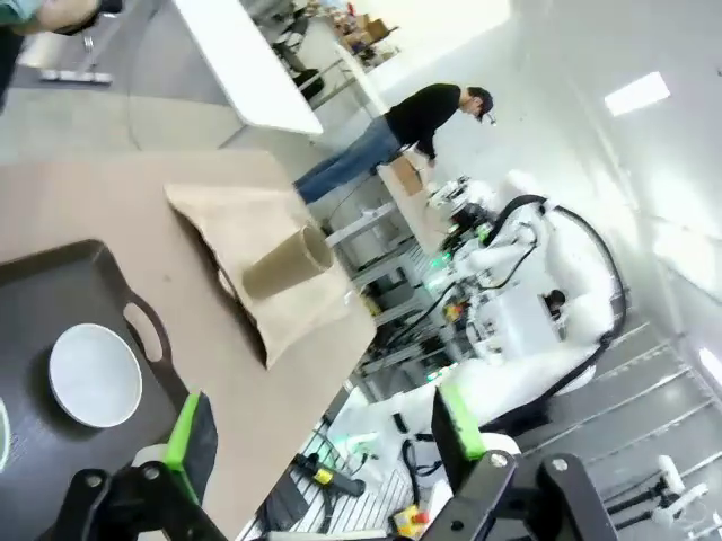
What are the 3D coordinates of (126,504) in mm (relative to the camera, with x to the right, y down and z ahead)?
(-56, 56, 80)

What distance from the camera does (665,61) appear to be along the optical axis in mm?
2054

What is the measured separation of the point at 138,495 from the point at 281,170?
3.529 ft

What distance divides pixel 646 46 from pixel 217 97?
10.920 ft

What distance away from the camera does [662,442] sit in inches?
105.62

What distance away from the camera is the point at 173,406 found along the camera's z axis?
0.49 metres

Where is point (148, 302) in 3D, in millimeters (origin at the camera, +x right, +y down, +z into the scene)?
(-293, 33, 537)

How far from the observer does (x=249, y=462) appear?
559 millimetres

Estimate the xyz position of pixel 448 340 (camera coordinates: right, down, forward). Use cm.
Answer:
(59.4, 38.1, 247.3)

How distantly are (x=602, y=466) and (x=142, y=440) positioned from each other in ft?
12.75

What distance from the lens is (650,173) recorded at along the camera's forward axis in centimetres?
281.9

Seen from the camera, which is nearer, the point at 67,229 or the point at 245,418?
the point at 67,229

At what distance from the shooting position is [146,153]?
0.66 meters

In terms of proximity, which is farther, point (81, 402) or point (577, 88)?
point (577, 88)

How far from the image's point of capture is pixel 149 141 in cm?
191.5

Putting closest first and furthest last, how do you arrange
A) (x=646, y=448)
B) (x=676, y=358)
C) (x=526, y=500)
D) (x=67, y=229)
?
(x=526, y=500) < (x=67, y=229) < (x=646, y=448) < (x=676, y=358)

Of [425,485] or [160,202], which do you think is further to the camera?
[425,485]

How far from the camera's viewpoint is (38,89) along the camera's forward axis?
4.366 ft

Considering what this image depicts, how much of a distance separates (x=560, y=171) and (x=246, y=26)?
12.252 feet

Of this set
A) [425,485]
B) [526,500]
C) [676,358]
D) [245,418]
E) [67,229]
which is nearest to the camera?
[526,500]

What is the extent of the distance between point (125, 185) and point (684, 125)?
3.39 metres

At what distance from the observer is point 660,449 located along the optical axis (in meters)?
2.66

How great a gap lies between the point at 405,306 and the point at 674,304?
294.6 cm
